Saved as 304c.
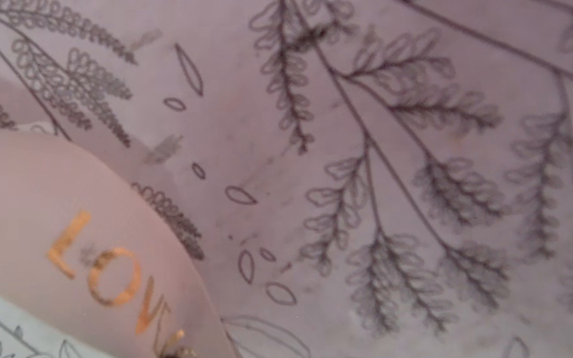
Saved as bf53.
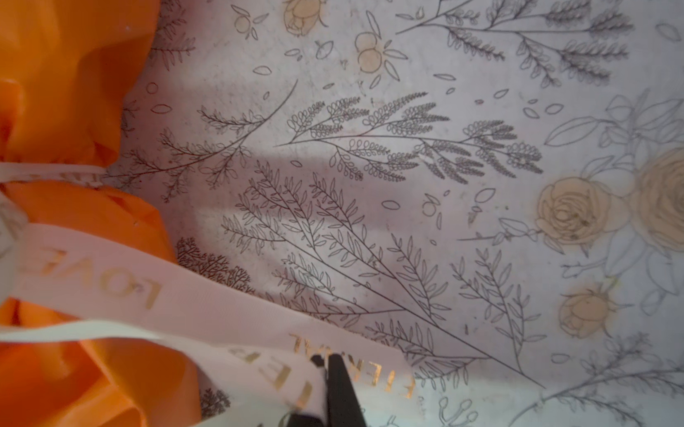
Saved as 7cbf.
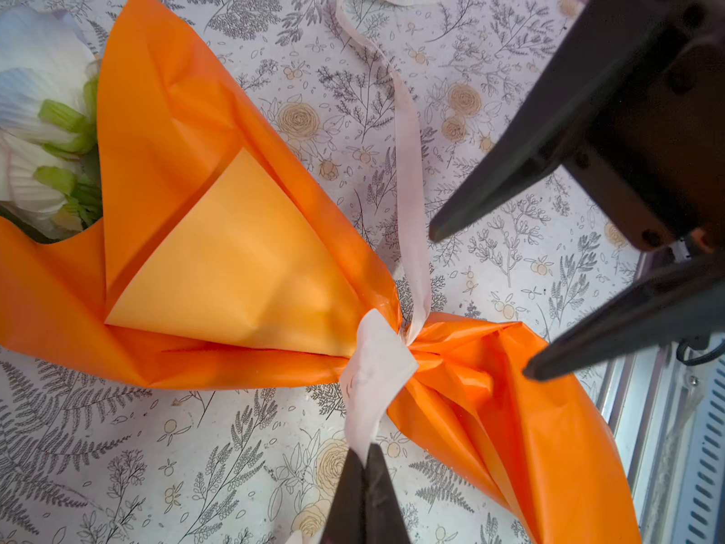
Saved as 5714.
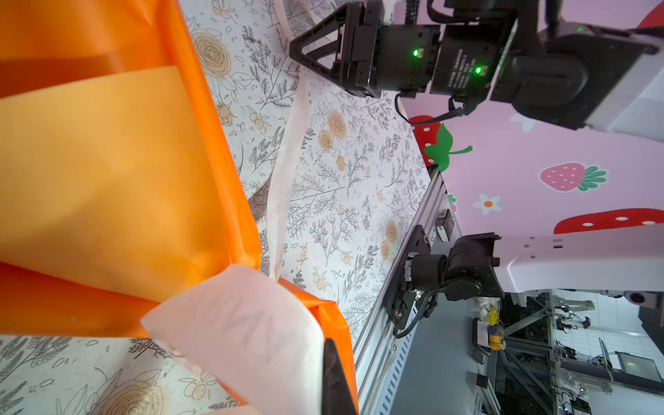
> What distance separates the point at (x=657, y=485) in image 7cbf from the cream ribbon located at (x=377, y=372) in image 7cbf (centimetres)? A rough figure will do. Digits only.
33
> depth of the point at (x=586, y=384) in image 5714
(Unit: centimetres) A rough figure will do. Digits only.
203
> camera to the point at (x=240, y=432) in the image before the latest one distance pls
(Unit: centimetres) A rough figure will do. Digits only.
22
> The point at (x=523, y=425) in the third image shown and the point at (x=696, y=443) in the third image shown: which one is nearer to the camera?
point at (x=523, y=425) in the third image shown
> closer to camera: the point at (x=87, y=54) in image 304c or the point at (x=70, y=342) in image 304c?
point at (x=87, y=54) in image 304c
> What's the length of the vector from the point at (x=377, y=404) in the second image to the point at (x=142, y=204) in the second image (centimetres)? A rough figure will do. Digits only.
13
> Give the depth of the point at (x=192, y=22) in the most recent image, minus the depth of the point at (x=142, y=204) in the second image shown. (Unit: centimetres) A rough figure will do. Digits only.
11
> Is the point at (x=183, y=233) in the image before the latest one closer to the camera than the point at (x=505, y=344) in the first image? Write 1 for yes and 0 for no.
0
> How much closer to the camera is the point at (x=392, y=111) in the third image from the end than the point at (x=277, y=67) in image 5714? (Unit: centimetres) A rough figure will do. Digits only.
16
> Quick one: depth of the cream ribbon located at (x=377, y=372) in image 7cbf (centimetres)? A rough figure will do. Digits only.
10
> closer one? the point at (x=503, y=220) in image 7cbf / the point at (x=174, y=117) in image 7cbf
point at (x=174, y=117) in image 7cbf
